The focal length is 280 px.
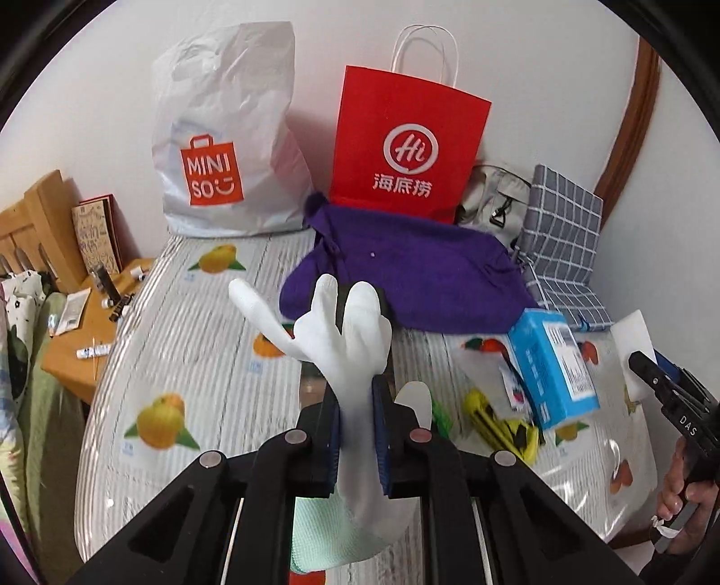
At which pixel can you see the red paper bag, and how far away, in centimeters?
[405, 144], 35.7 centimeters

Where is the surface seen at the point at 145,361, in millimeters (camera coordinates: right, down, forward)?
(-243, 56, 249)

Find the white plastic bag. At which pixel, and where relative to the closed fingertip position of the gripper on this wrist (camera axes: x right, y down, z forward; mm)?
[225, 140], offset (-154, -239, 125)

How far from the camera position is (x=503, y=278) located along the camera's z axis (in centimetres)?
42.3

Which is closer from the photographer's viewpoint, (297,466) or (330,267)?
(297,466)

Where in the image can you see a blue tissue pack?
(556,365)

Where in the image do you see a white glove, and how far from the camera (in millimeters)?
[349,342], 139 millimeters

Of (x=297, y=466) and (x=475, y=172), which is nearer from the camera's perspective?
(x=297, y=466)

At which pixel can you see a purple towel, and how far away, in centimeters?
(423, 279), 39.9 centimeters

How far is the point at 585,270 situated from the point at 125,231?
114.3 cm

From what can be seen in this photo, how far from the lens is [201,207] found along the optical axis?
0.33m

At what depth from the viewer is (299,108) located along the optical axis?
0.39 meters

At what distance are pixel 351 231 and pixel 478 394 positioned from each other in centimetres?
31.3

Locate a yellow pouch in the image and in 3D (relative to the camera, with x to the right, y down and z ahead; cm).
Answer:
(504, 423), at (14.8, 11.1, 23.1)

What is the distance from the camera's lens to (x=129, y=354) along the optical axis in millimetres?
247

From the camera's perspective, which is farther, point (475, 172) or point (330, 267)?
point (475, 172)

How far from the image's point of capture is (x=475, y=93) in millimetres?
368

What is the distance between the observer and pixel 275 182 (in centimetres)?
32.7

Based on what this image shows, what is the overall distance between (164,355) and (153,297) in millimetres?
101

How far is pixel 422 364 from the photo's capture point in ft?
1.02

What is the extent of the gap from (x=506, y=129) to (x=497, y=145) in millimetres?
44

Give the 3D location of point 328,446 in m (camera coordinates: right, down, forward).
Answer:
(-0.008, 0.040, 0.075)

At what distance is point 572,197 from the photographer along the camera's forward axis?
0.38m
